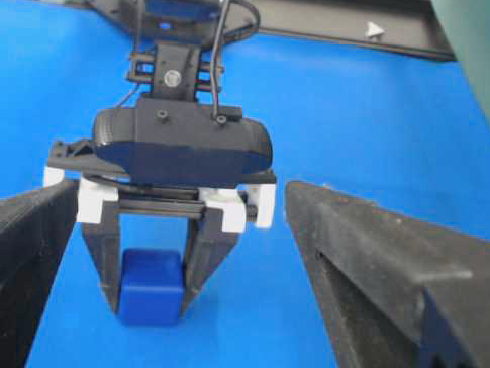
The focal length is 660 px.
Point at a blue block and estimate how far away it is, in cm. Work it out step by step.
Pixel: (151, 287)
Edge pixels: (150, 249), (150, 326)
Span in the image = 326 - 249 = 77 px
Real span ≈ 5.2 cm
Depth = focal length · real span / span in the image = 660 · 5.2 / 77 = 44.6 cm
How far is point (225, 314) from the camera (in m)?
0.477
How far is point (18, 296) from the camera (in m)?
0.128
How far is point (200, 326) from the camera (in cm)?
46.6
